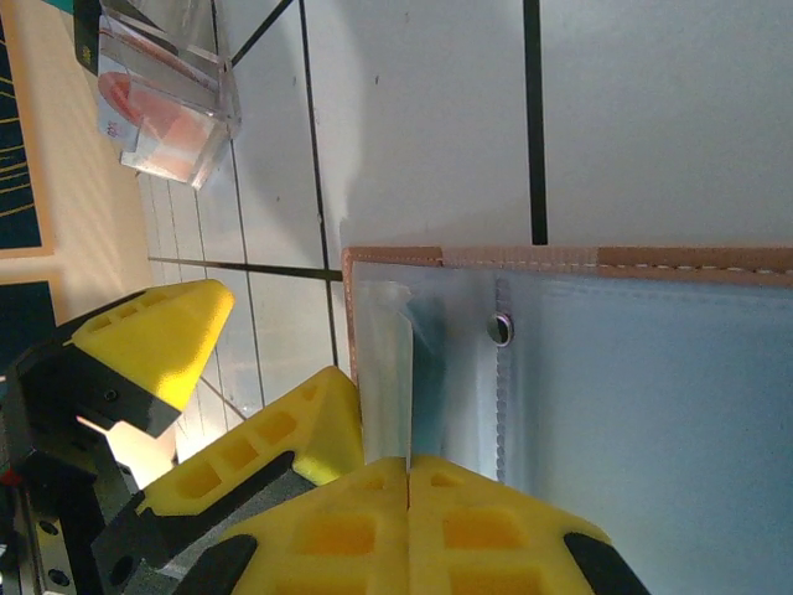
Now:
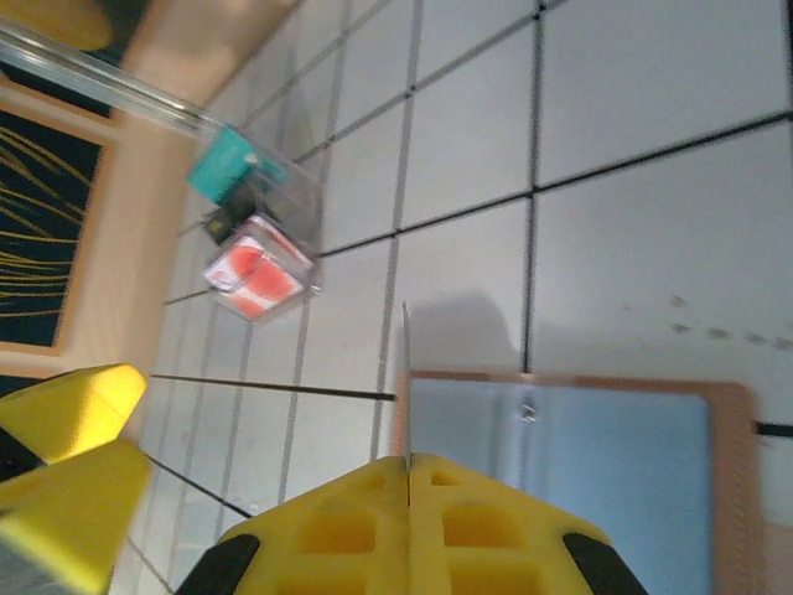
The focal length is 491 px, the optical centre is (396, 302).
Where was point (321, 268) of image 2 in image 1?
[231, 85]
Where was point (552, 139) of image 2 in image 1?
out of view
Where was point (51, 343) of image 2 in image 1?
[40, 242]
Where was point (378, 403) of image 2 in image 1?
[326, 283]
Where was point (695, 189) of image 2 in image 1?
out of view
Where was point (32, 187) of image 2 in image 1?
out of view
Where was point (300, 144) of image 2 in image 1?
out of view
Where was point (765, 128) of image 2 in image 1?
out of view
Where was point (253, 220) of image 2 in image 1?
[103, 26]
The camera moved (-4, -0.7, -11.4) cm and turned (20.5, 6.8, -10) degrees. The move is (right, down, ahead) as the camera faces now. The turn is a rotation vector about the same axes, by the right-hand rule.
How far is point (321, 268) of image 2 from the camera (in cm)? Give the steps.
Same point in image 1: (231, 85)
Lens distortion: small
Corrected for the turn = (231, 85) rotated by (-20.5, -6.8, 10) degrees = (206, 240)
Parallax in x = 206 − 321 = -115 px
Pixels from centre = 206 − 396 = -190 px
Depth = (focal length × move right − pixels from centre × move ahead) / parallax = (491 × (-4) − (-190) × (-11.4)) / (-115) = (-1964 − 2166) / (-115) = -4130 / (-115) = 35.9 cm
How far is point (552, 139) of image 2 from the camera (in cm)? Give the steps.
Same point in image 1: out of view, so can't triangulate
Estimated depth ≈ 22.8 cm
